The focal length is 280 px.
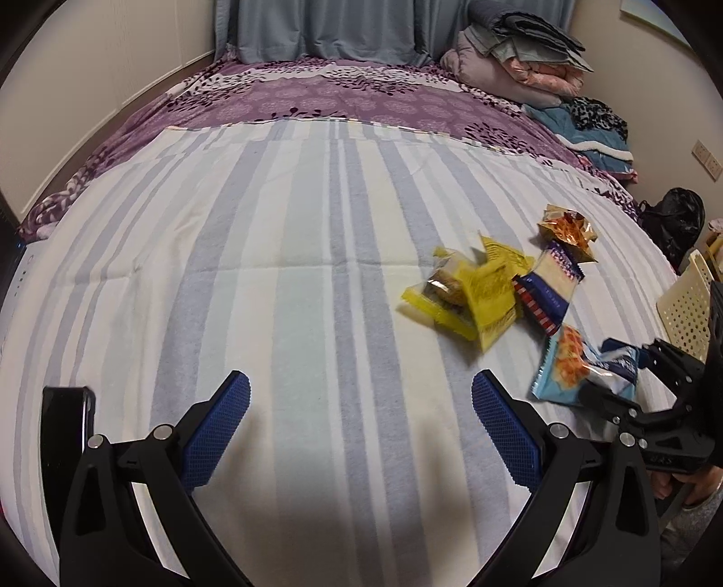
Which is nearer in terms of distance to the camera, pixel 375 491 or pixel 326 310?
pixel 375 491

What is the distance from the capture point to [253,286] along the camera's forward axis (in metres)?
0.193

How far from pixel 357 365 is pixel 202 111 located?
0.792 m

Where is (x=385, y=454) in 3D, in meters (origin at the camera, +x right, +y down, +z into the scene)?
(0.015, 0.089, 0.138)

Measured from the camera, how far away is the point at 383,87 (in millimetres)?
737

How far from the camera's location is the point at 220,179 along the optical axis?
27.8 centimetres

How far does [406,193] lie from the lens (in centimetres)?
28.0

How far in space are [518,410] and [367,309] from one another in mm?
128

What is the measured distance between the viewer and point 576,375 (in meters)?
0.146

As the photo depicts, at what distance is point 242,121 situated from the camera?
20.43 inches

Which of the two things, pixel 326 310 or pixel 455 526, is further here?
pixel 326 310

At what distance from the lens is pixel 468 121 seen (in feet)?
2.187

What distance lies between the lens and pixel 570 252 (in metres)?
0.227

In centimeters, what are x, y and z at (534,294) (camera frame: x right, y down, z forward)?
(13.1, -0.1, 17.9)

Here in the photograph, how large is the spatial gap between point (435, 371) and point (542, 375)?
0.084 meters

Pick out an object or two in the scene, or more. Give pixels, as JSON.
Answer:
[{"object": "cream perforated basket", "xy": [687, 312]}]

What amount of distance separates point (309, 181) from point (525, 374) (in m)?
0.274

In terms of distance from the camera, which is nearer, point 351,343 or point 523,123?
point 351,343
